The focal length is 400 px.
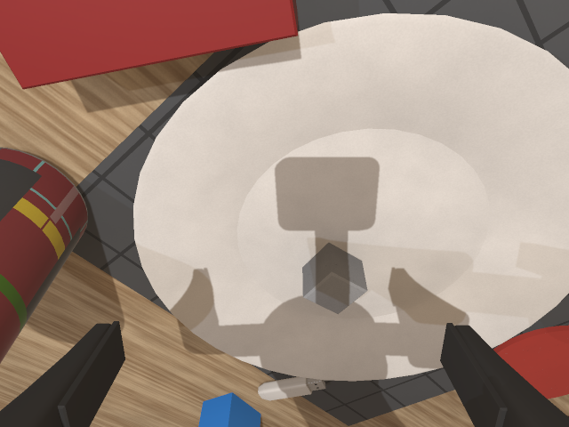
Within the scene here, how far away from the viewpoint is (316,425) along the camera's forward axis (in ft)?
1.223

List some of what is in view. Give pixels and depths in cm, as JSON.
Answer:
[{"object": "plate", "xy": [371, 179], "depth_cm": 19.8}, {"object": "coaster", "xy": [540, 358], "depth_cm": 29.1}, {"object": "cube", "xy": [333, 278], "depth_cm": 20.7}, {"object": "USB stick", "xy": [289, 388], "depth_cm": 31.4}]

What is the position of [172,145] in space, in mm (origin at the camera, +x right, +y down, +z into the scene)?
(-49, -30, 173)

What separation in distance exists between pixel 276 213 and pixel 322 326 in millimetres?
99

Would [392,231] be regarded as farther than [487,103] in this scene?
Yes

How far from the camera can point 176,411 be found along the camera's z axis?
0.361 metres

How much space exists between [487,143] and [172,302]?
18.9cm

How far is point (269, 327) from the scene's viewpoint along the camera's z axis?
10.39 inches

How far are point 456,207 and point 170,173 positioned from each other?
0.145m

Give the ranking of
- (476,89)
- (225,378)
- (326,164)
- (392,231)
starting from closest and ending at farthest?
(476,89), (326,164), (392,231), (225,378)

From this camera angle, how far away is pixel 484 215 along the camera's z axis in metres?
0.211

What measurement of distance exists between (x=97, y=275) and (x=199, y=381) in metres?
0.134

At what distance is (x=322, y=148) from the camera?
0.188 metres

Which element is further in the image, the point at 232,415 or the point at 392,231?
the point at 232,415

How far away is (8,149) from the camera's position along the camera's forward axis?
19.0 centimetres

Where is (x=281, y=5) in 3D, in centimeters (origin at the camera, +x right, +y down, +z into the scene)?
(-0.1, -6.3, 12.0)

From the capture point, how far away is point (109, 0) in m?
0.120

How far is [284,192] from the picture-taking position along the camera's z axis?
0.204m
